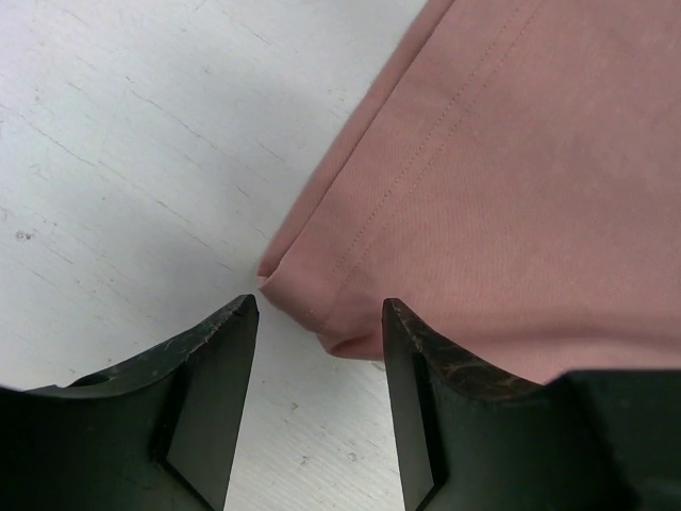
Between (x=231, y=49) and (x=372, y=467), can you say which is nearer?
(x=231, y=49)

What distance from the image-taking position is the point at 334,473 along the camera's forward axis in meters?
0.187

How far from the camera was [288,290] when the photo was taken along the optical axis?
0.170 metres

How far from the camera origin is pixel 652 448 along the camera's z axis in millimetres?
31

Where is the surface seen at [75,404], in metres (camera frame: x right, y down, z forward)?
(-0.030, 0.017, 0.048)

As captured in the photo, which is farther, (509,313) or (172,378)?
(509,313)

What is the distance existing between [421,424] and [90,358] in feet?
0.534

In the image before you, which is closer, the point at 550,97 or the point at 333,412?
the point at 550,97

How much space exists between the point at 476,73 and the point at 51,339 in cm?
20.7

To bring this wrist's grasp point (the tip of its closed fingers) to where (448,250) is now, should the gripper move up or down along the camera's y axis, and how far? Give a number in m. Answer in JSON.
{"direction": "up", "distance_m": 0.020}

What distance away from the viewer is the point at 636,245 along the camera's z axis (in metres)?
0.158

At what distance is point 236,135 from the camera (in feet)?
0.524

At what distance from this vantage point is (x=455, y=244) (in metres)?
0.163

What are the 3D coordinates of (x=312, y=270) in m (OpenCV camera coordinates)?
(-0.008, 0.005, 0.169)

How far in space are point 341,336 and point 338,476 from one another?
0.222 feet

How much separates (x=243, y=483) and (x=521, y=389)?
0.163 meters

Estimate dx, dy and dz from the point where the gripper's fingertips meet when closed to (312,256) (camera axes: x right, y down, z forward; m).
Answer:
(-0.003, -0.018, 0.018)

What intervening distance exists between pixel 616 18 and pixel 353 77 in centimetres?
9.2

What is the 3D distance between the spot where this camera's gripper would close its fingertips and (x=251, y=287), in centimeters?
3.6

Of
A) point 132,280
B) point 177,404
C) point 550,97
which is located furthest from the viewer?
point 132,280

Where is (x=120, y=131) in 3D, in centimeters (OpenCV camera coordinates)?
(-8.3, -5.0, 16.3)

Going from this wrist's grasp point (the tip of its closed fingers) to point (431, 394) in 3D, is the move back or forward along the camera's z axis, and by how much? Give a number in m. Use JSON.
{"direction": "back", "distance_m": 0.076}

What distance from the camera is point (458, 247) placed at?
16.3 centimetres

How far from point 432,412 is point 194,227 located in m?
0.127

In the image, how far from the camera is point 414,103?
153mm

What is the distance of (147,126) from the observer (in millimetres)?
162

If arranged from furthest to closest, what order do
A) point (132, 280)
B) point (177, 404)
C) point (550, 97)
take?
point (132, 280), point (550, 97), point (177, 404)
